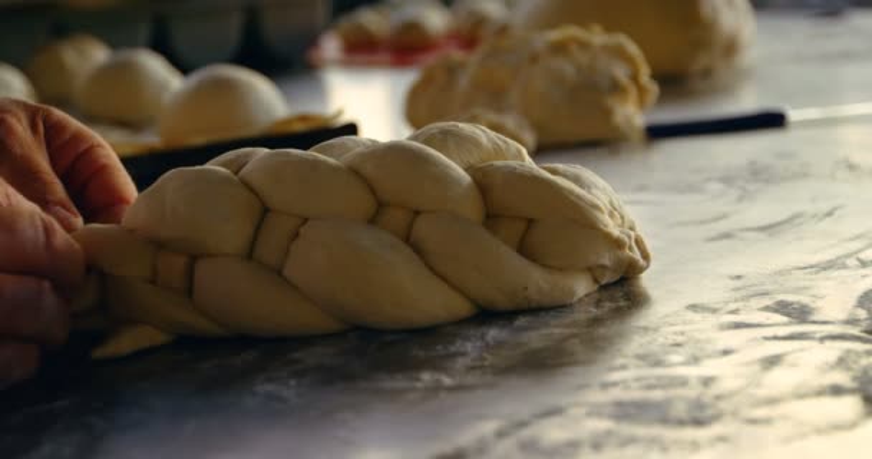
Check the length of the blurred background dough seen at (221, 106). About 84 millimetres.
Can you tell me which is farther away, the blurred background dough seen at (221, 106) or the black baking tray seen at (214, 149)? The blurred background dough.
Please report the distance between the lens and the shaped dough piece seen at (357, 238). About 752 millimetres.
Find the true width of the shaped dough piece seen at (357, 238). About 81 millimetres.
